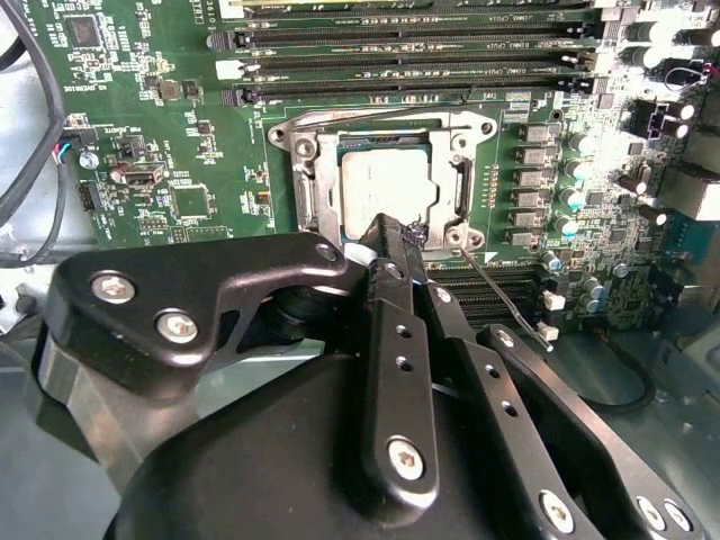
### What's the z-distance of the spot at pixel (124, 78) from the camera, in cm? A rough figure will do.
19cm

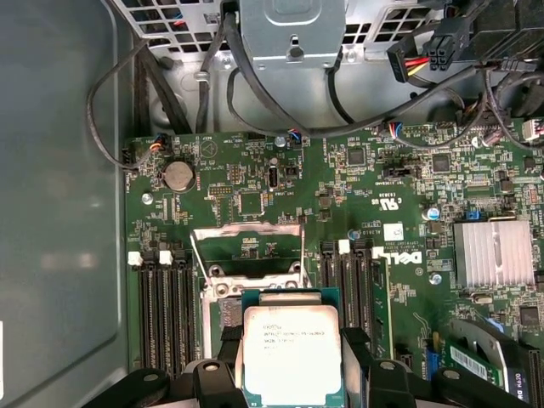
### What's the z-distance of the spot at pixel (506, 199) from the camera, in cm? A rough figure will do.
23cm

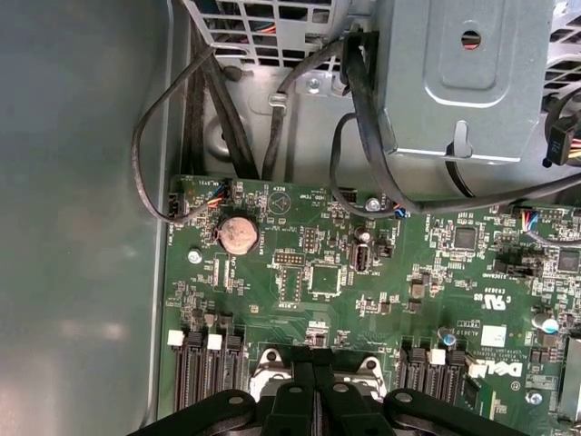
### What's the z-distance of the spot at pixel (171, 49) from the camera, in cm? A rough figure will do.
18cm

